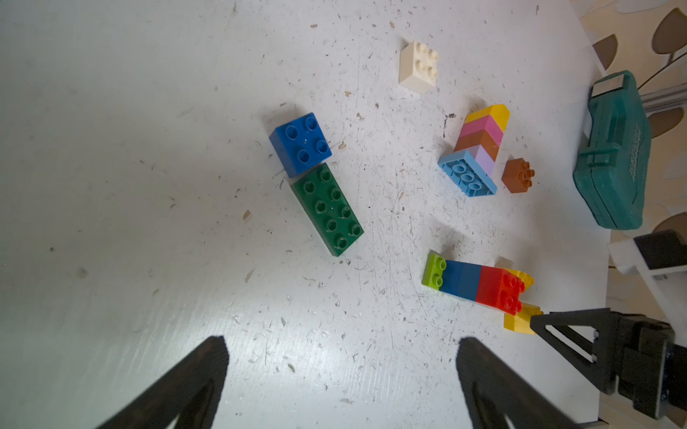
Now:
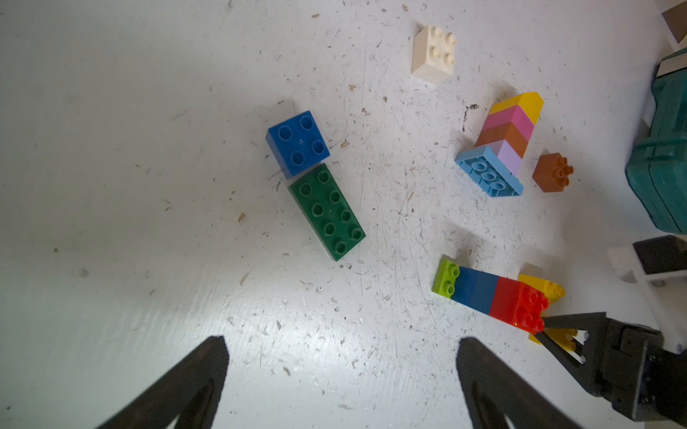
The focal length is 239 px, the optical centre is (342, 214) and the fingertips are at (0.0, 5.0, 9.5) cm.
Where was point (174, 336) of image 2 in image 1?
[178, 337]
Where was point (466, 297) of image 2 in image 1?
[453, 287]
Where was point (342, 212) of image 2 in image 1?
[343, 209]
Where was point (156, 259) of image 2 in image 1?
[160, 258]
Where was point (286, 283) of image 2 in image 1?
[290, 280]
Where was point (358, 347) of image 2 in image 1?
[358, 341]
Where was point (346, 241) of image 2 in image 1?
[347, 236]
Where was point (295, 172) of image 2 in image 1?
[300, 170]
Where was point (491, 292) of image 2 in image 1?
[475, 280]
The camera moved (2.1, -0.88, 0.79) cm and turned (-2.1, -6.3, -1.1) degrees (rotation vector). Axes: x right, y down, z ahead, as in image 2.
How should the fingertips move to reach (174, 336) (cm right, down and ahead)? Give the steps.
In image 1: (178, 337)
Lens distortion: small
With the camera's turn undone = (178, 337) rotated by (2.1, 6.3, 1.1) degrees = (214, 316)
Disparity in x = 214 - 174 = 40 px
Pixels from centre = 214 - 342 = -128 px
Depth = (focal length · move right - pixels from centre · move ahead) / disparity = (239 · 2.1 - (-128) · 0.79) / 40 = (501.9 - (-101.12)) / 40 = 603.02 / 40 = 15.1 cm
Right of the camera ≈ -10.6 cm
Down from the camera ≈ 7.2 cm
From the fingertips = (right, down, depth) - fingertips = (-10.6, 7.2, 15.1) - (0.0, 5.0, 9.5) = (-10.6, 2.2, 5.6) cm
Between the fingers? no
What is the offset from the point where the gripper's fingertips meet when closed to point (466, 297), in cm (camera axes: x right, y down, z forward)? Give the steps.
In image 1: (453, 287)
Lens distortion: small
With the camera's turn undone = (453, 287) rotated by (2.1, 6.3, 1.1) degrees = (484, 284)
Disparity in x = 484 - 466 = 18 px
Pixels from centre = 484 - 342 = 142 px
Depth = (focal length · move right - pixels from centre · move ahead) / disparity = (239 · 2.1 - 142 · 0.79) / 18 = (501.9 - 112.18) / 18 = 389.72 / 18 = 21.7 cm
Right of the camera ≈ 11.3 cm
Down from the camera ≈ 7.1 cm
From the fingertips = (right, down, depth) - fingertips = (11.3, 7.1, 21.7) - (0.0, 5.0, 9.5) = (11.3, 2.1, 12.2) cm
Between the fingers? no
